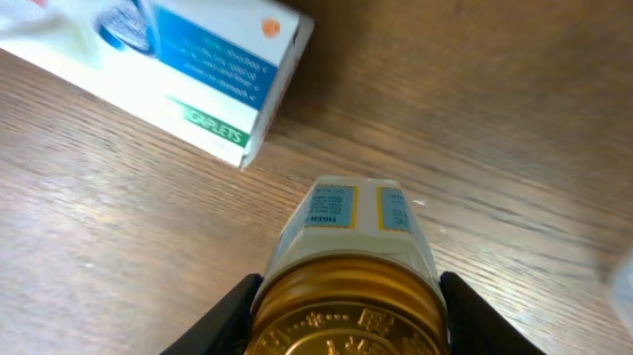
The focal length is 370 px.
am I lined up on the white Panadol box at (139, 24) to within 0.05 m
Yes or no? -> No.
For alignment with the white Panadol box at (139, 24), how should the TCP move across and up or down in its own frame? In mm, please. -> Shift 59 mm left and 62 mm up.
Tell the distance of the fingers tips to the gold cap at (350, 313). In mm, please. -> The gold cap at (350, 313) is 25 mm away.
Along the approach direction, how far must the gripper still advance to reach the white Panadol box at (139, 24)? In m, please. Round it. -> Roughly 0.04 m.
